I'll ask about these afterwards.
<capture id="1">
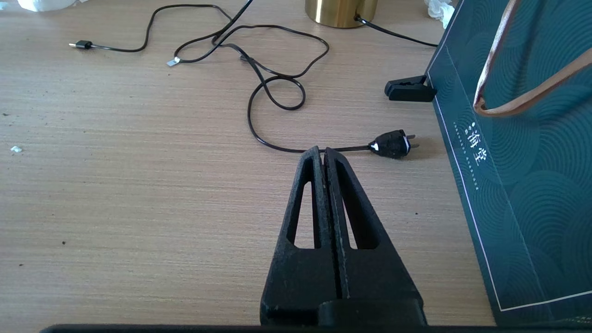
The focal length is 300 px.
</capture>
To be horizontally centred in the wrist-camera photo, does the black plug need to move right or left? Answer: Right
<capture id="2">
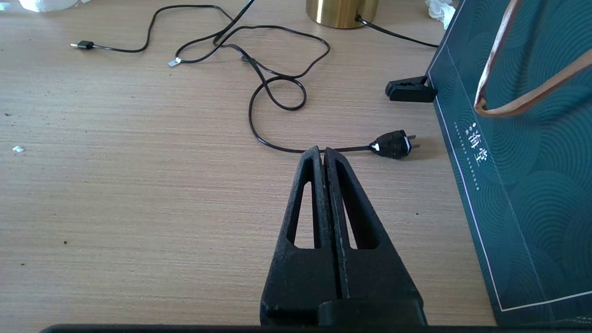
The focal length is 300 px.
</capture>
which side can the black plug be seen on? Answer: Right
